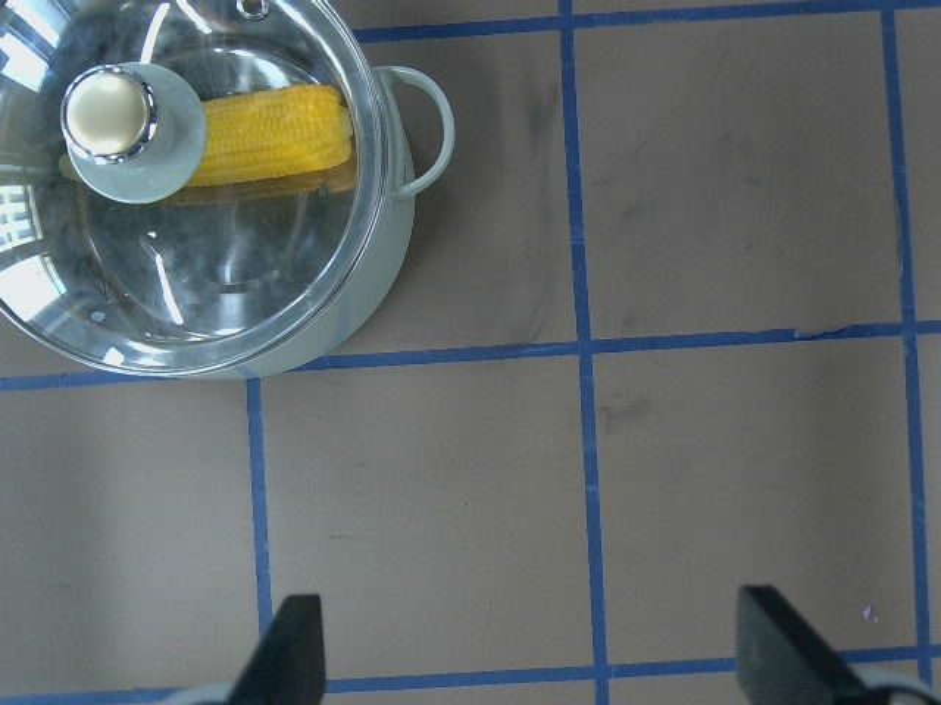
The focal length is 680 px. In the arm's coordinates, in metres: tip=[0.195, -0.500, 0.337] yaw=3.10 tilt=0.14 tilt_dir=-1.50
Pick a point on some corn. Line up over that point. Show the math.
Corn: at (275, 132)
Spot straight below the gripper: (500, 453)
Offset right in the picture ≈ -0.130 m
Offset up in the picture ≈ 0.200 m
Picture right, in the arm's axes = (cos(yaw), sin(yaw)) = (cos(3.10), sin(3.10)) = (-0.999, 0.042)
Picture up, in the arm's axes = (-sin(yaw), cos(yaw)) = (-0.042, -0.999)
Move = offset right * picture right + offset up * picture up = -0.130 * (-0.999, 0.042) + 0.200 * (-0.042, -0.999) = (0.121, -0.205) m
New position = tip + move = (0.195, -0.500) + (0.121, -0.205) = (0.316, -0.705) m
Length of the move = sqrt(0.121^2 + (-0.205)^2) = 0.238 m
Lined up before moving (within 0.02 m)? 0.238 >= 0.02, so no
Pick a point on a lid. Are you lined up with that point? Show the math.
Lid: at (187, 282)
Spot straight below the gripper: (500, 453)
Offset right in the picture ≈ -0.203 m
Offset up in the picture ≈ 0.120 m
Picture right, in the arm's axes = (cos(yaw), sin(yaw)) = (cos(3.10), sin(3.10)) = (-0.999, 0.042)
Picture up, in the arm's axes = (-sin(yaw), cos(yaw)) = (-0.042, -0.999)
Move = offset right * picture right + offset up * picture up = -0.203 * (-0.999, 0.042) + 0.120 * (-0.042, -0.999) = (0.198, -0.128) m
New position = tip + move = (0.195, -0.500) + (0.198, -0.128) = (0.393, -0.628) m
Length of the move = sqrt(0.198^2 + (-0.128)^2) = 0.236 m
Lined up (within 0.02 m)? 0.236 >= 0.02, so no
